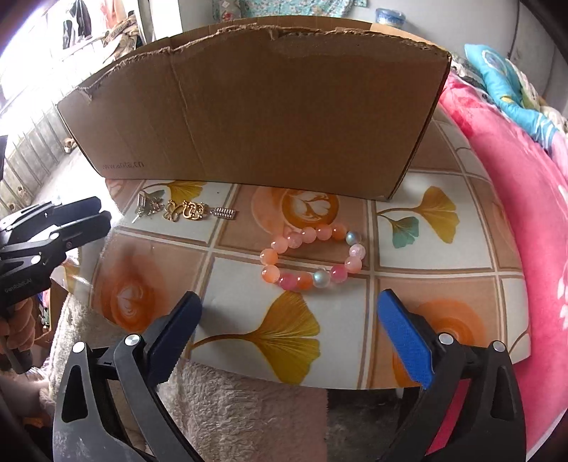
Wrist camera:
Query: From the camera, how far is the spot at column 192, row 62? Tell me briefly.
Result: In camera coordinates, the spot at column 192, row 62 has a depth of 76 millimeters.
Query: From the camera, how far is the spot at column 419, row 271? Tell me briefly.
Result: In camera coordinates, the spot at column 419, row 271 has a depth of 122 millimeters.
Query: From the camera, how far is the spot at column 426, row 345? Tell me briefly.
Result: In camera coordinates, the spot at column 426, row 345 has a depth of 62 millimeters.
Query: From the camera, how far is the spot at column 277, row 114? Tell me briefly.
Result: In camera coordinates, the spot at column 277, row 114 has a depth of 104 millimeters.
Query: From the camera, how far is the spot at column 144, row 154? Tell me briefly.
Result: In camera coordinates, the spot at column 144, row 154 has a depth of 140 millimeters.
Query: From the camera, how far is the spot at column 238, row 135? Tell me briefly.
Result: In camera coordinates, the spot at column 238, row 135 has a depth of 121 millimeters.
